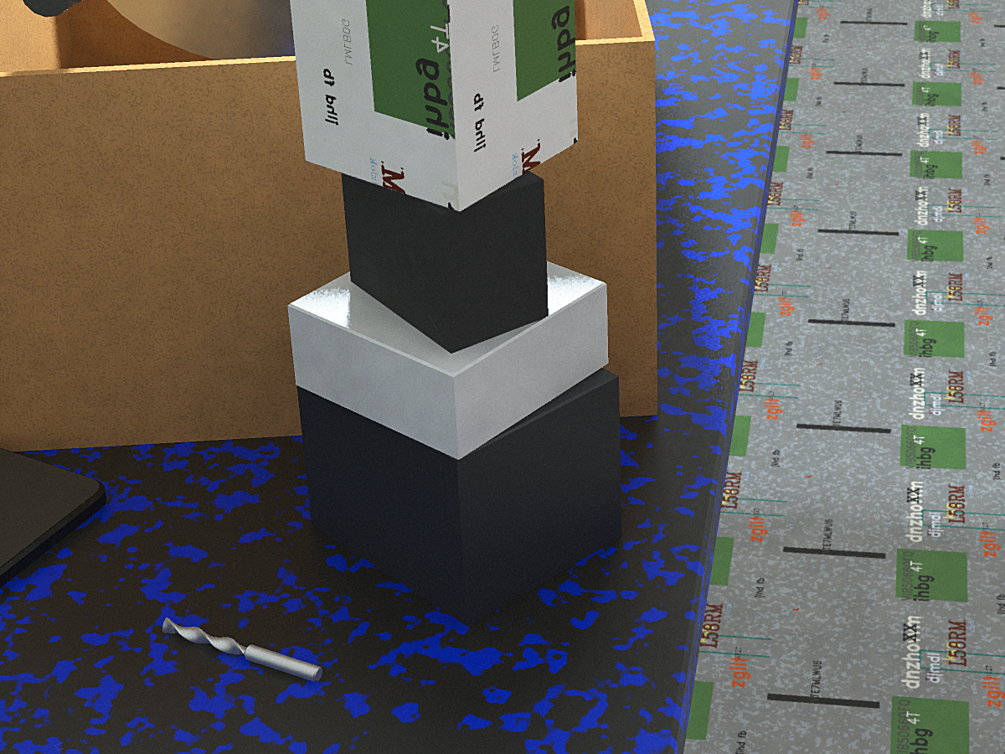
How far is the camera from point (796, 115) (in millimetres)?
3146

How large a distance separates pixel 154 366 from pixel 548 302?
0.678ft

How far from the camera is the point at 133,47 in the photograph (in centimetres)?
125.6

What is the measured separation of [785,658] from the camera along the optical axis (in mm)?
2095

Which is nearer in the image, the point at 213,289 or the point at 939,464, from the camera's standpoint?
the point at 213,289

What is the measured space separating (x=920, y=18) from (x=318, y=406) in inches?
108.74

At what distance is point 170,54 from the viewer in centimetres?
126.0

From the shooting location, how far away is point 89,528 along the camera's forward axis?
0.876 metres

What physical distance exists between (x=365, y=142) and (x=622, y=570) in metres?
0.200

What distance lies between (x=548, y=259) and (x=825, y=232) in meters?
1.990

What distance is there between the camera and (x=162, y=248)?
34.65 inches

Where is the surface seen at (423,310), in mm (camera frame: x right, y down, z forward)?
(-28, -23, 770)

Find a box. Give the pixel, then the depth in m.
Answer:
(435, 381), 0.760 m

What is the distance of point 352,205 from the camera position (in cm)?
78.9

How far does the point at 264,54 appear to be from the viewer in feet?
3.412

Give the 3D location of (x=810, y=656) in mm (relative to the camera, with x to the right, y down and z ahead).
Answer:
(294, 267, 2097)

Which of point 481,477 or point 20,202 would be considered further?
point 20,202
